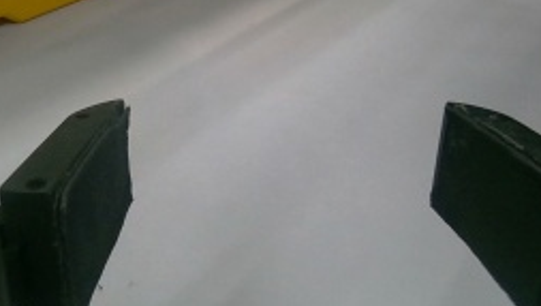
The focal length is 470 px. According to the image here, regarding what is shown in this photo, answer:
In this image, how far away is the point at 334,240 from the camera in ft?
0.615

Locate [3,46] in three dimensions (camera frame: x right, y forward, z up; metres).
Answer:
(-0.139, 0.228, 0.055)

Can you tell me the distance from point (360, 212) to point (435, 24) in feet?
0.562

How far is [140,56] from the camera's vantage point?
0.241 meters

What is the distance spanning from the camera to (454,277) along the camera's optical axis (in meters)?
0.187

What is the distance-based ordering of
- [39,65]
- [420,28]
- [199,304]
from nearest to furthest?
[199,304] → [39,65] → [420,28]

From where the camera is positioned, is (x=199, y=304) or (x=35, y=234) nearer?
(x=35, y=234)

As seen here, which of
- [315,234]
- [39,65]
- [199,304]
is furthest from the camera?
[39,65]

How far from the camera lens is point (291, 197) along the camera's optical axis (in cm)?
19.8

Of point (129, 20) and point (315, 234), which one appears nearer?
point (315, 234)

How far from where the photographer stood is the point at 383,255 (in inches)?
7.37

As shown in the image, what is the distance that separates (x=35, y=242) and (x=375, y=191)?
0.529 ft

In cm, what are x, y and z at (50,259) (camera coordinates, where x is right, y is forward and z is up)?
(-3.4, 7.0, -1.6)

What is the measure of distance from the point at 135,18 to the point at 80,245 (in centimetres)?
21.5

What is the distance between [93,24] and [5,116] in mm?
80

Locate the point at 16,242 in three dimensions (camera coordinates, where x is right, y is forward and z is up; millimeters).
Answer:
(-39, 69, -14)

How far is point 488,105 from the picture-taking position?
0.261m

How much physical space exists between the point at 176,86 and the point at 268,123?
5.0cm

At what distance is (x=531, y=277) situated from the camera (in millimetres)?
73

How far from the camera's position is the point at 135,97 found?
0.221 metres

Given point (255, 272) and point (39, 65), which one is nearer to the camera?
point (255, 272)

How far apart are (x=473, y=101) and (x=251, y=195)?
14.5 cm

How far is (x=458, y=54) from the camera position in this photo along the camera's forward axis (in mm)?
291
